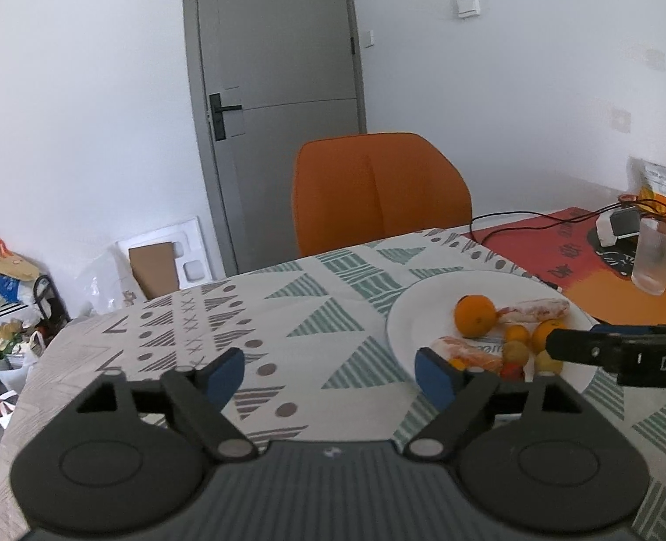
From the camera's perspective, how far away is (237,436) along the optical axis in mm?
62

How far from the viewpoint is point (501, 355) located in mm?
271

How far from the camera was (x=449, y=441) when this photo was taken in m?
0.06

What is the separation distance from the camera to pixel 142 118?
1227 mm

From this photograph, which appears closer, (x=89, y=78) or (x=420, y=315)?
(x=420, y=315)

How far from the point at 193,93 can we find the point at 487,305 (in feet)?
5.04

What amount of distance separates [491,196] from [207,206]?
1.28m

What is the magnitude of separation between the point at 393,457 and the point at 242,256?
1.70 m

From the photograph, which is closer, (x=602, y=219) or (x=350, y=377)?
(x=350, y=377)

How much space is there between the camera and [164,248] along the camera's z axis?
1.46 metres

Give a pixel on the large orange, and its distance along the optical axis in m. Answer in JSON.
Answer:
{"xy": [475, 315], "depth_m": 0.284}

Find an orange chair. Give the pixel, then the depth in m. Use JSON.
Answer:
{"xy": [378, 192], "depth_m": 0.794}

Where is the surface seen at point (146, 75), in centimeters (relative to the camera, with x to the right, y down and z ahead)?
(-87.4, -92.4, 114.5)

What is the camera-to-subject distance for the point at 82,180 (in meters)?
1.20

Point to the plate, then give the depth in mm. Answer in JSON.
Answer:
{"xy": [422, 302], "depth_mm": 322}

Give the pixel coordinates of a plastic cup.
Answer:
[657, 254]

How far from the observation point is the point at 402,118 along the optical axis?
1348 mm

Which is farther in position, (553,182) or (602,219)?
(553,182)

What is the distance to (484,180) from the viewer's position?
1020 mm

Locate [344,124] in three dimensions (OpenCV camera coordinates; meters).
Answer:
(0.062, -0.777, 1.619)

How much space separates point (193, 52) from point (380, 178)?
117.7cm
